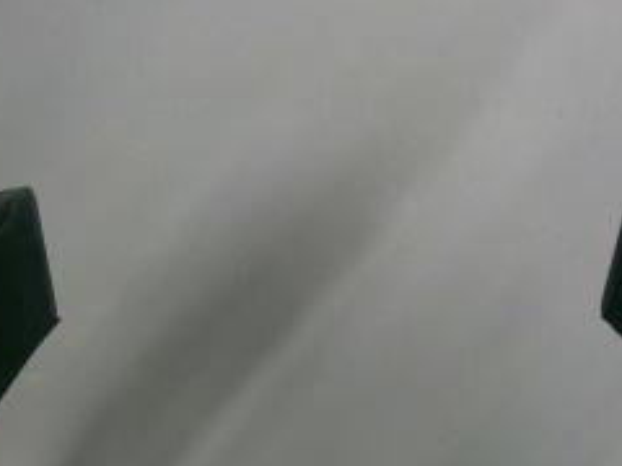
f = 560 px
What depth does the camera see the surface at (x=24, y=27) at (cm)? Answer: 12.7 centimetres
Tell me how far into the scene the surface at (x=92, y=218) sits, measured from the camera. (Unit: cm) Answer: 13.7 centimetres
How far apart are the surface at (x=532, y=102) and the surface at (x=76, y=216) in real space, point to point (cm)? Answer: 12.1 centimetres
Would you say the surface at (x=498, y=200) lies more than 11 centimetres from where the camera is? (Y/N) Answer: Y
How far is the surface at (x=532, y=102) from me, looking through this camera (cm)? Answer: 15.0 centimetres
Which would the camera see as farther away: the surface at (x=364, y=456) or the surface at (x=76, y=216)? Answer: the surface at (x=364, y=456)
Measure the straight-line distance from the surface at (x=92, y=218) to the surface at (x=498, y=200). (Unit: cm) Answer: 10.6 centimetres
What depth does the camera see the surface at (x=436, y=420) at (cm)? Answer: 16.3 centimetres
